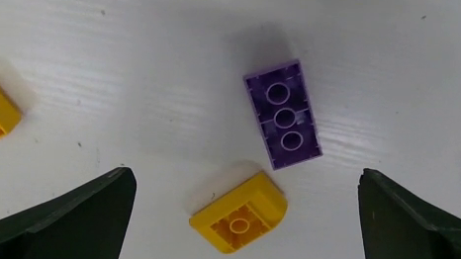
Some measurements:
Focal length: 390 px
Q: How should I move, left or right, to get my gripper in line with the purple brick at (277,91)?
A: Right.
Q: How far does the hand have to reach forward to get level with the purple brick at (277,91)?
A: About 2.8 in.
